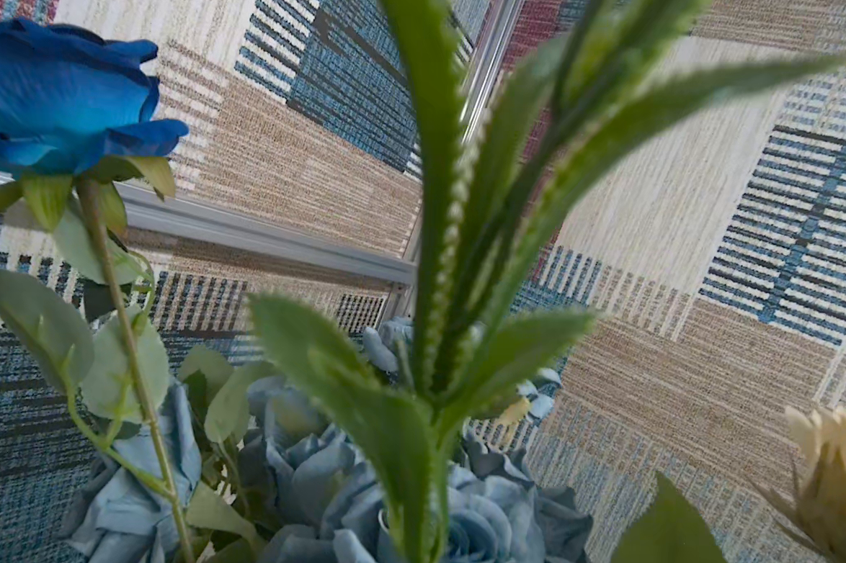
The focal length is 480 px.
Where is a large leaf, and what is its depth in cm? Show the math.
Position in the image: (34, 312)
Edges: (11, 330), (58, 294)
Span in pixels = √((58 - 11)² + (330 - 294)²) = 59 px
Actual span ≈ 2.0 cm
Depth = focal length · actual span / span in pixels = 480 · 2.0 / 59 = 16.3 cm
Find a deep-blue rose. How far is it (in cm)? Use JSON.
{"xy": [58, 91], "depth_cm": 14.8}
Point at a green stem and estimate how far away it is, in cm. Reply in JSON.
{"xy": [87, 186], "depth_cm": 17.0}
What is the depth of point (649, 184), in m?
0.677
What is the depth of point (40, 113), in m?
0.148
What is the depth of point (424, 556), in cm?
8.3
